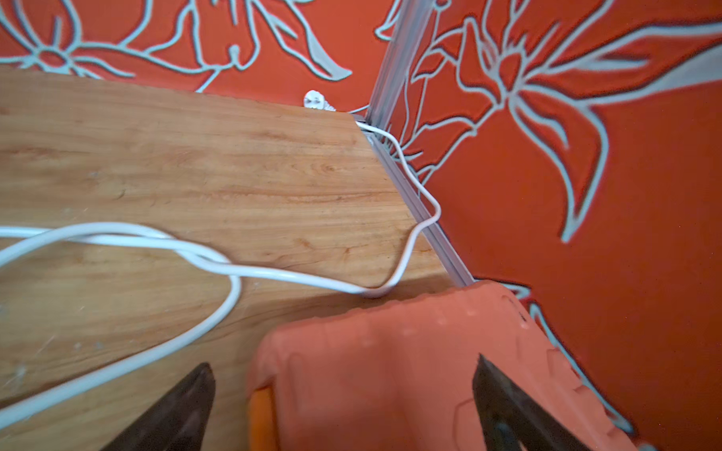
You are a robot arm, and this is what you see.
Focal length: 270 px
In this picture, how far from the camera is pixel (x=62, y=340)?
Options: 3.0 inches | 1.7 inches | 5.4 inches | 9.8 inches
5.4 inches
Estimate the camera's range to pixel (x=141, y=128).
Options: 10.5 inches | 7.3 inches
10.5 inches
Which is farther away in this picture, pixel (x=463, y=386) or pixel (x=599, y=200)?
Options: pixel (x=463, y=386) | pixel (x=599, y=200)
pixel (x=599, y=200)
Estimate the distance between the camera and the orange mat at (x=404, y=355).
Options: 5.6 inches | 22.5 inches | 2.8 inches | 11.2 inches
5.6 inches
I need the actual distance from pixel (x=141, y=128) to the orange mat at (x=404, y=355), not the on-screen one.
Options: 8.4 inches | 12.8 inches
12.8 inches
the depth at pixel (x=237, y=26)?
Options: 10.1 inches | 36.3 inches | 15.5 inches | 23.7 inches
15.5 inches
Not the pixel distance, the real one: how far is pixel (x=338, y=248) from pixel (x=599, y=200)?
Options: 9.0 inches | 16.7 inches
9.0 inches
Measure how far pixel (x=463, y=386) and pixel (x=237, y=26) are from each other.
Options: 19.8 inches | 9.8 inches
19.8 inches
